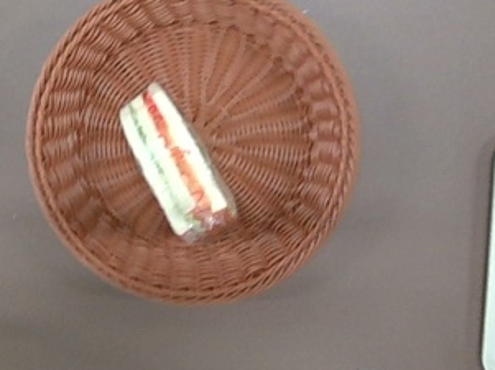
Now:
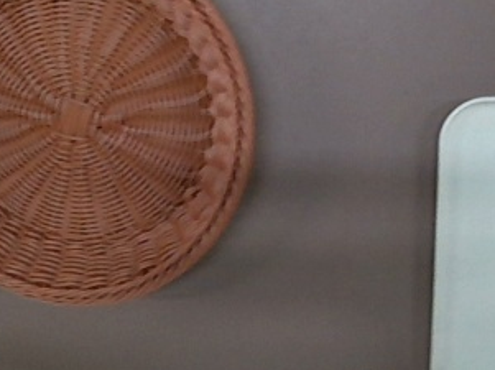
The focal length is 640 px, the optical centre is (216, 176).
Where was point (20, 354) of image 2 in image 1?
[119, 354]
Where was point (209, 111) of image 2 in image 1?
[310, 135]
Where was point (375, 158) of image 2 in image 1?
[442, 178]
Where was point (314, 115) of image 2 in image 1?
[394, 141]
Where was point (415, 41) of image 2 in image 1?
[478, 82]
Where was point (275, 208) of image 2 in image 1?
[357, 219]
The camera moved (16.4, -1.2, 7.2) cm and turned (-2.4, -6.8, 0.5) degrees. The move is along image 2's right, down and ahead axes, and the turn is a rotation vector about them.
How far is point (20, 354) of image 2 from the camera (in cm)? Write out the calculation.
Match in image 1: (119, 354)
Lens distortion: small
Corrected for the turn = (119, 354) rotated by (2.4, 6.8, -0.5) degrees = (198, 324)
Disparity in x = 198 - 20 = 178 px
Pixels from centre = 198 - 216 = -18 px
Depth = (focal length * move right - pixels from centre * move ahead) / disparity = (640 * 16.4 - (-18) * 7.2) / 178 = (10496 - (-129.6)) / 178 = 10625.6 / 178 = 59.7 cm
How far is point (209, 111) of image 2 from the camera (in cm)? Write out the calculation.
Match in image 1: (310, 135)
Lens distortion: small
Corrected for the turn = (310, 135) rotated by (2.4, 6.8, -0.5) degrees = (389, 105)
Disparity in x = 389 - 209 = 180 px
Pixels from centre = 389 - 216 = 173 px
Depth = (focal length * move right - pixels from centre * move ahead) / disparity = (640 * 16.4 - 173 * 7.2) / 180 = (10496 - 1245.6) / 180 = 9250.4 / 180 = 51.4 cm
